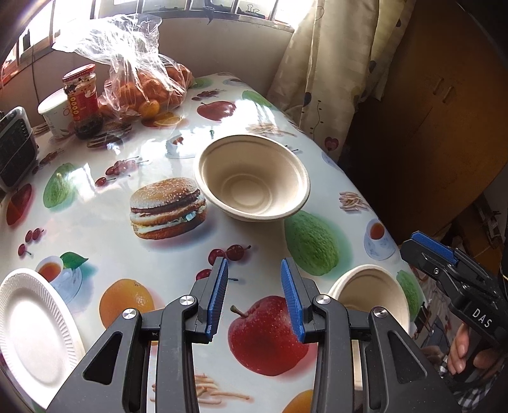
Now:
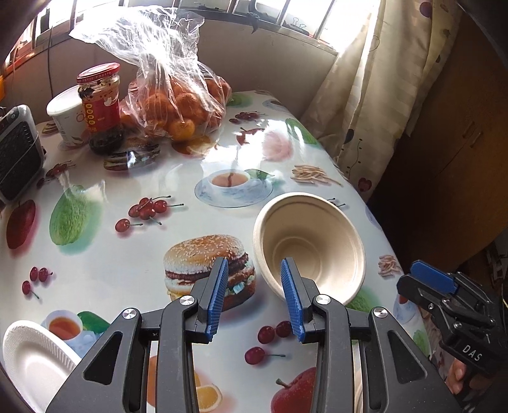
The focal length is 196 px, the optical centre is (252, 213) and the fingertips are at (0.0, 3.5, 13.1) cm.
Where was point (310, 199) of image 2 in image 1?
[252, 137]
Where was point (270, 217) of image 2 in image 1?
[211, 153]
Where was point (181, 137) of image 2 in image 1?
[148, 114]
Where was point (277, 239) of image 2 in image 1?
[224, 175]
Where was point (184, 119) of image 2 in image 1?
[149, 100]
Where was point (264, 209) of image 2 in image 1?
[205, 145]
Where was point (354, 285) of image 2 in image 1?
[297, 201]
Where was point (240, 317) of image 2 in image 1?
[191, 240]
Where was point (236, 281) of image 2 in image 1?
[188, 211]
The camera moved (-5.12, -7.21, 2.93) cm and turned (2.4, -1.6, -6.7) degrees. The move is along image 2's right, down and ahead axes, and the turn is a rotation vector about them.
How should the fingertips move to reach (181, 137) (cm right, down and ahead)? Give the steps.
Same point in image 1: (148, 114)
Lens distortion: too large to triangulate
Depth by eye ~ 27.3 cm
Right of the camera ~ -11.1 cm
Down from the camera ~ -11.8 cm
Offset = (right, down, depth) - fingertips = (-11.1, -11.8, 27.3) - (0.0, 3.5, 13.1) = (-11.1, -15.3, 14.2) cm
Between the fingers? no
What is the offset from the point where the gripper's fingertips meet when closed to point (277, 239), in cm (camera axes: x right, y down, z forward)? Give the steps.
Same point in image 1: (224, 175)
Lens distortion: small
Without the rotation = (224, 175) rotated by (-2.4, 1.6, 6.7) degrees = (234, 181)
Disparity in y = 181 - 239 = -58 px
Pixels from centre = 181 - 213 = -32 px
Depth = (focal length * move down - pixels from centre * move ahead) / disparity = (196 * (-7.21) - (-32) * 2.93) / (-58) = (-1413.16 - (-93.76)) / (-58) = -1319.4 / (-58) = 22.7 cm
Right of the camera = (x - centre x) * depth / focal length = (277 - 252) * 22.7 / 196 = 2.9 cm
Down from the camera = (y - centre y) * depth / focal length = (239 - 213) * 22.7 / 196 = 3.0 cm
Offset = (right, down, depth) - fingertips = (2.9, 3.0, 22.7) - (0.0, 3.5, 13.1) = (2.9, -0.5, 9.6) cm
Between the fingers? no
